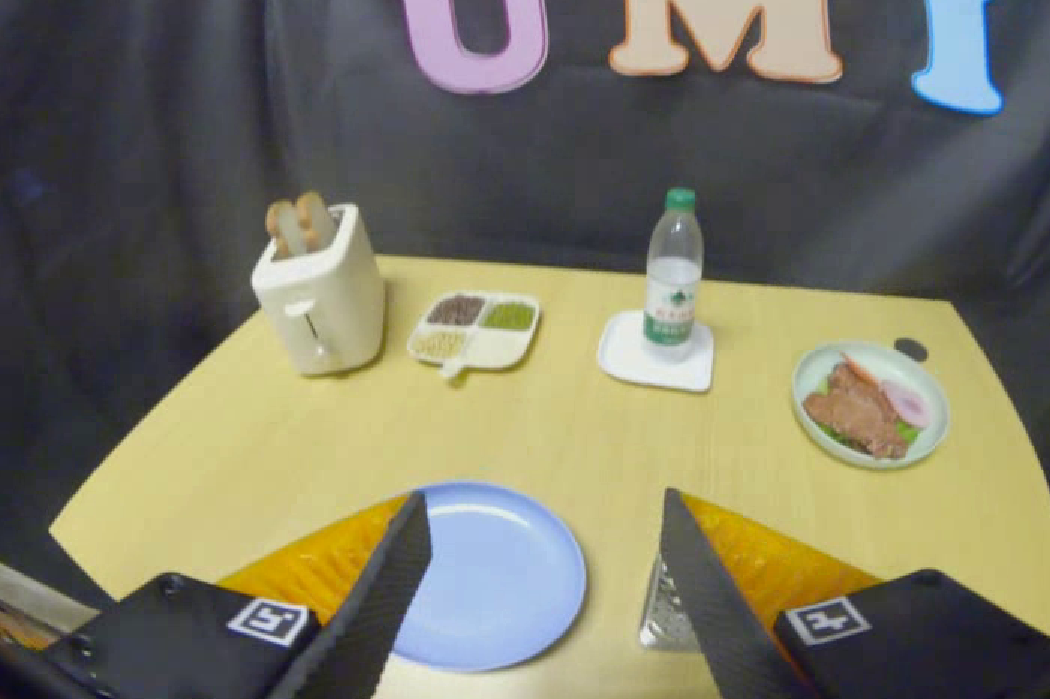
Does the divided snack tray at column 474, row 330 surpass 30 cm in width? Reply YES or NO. NO
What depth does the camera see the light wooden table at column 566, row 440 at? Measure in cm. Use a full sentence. The picture puts the light wooden table at column 566, row 440 at a depth of 48.8 cm.
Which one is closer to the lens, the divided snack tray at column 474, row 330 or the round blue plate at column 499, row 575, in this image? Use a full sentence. Of the divided snack tray at column 474, row 330 and the round blue plate at column 499, row 575, the camera is closer to the round blue plate.
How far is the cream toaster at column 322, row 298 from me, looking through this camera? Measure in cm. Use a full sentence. The camera is separated from the cream toaster at column 322, row 298 by 52.0 cm.
